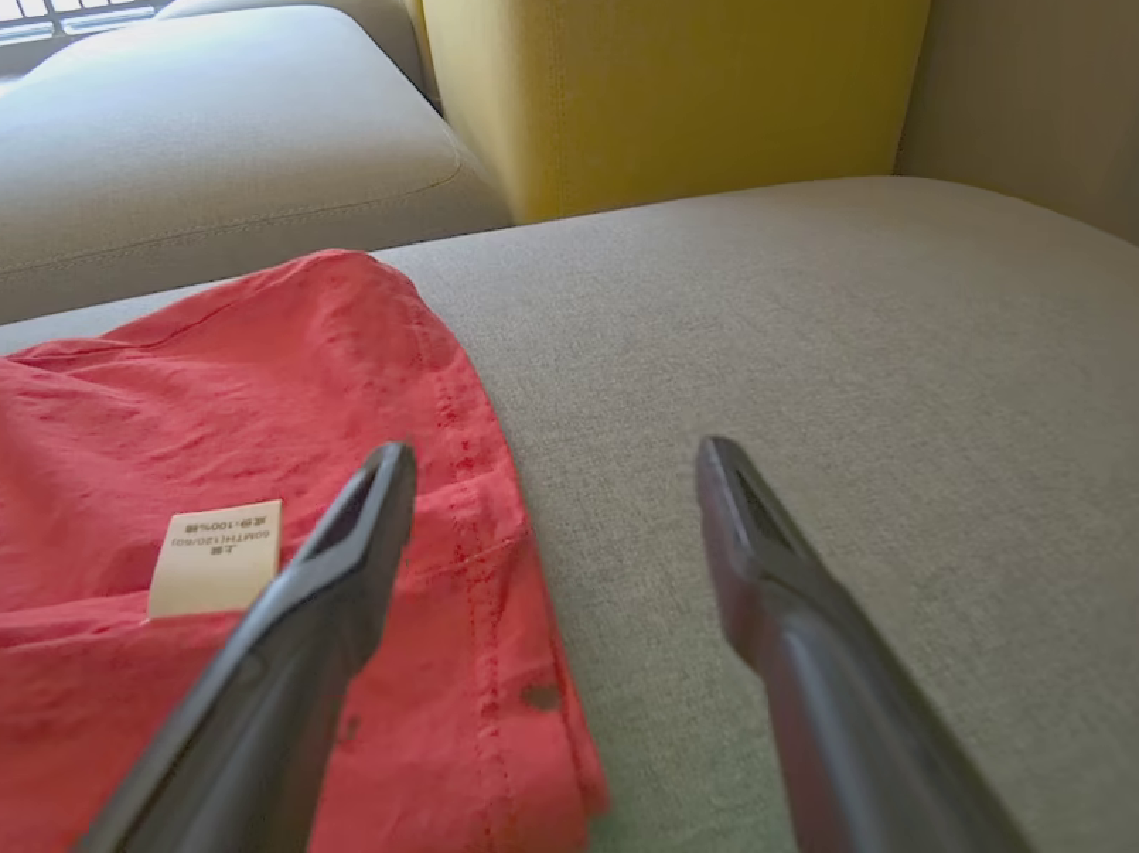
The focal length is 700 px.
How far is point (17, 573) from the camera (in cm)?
17.2
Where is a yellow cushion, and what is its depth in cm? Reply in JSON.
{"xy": [671, 3], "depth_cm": 46.0}
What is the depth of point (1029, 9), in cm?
42.6
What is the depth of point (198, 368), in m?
0.25
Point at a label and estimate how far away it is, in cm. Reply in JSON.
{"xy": [214, 560], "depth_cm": 15.8}
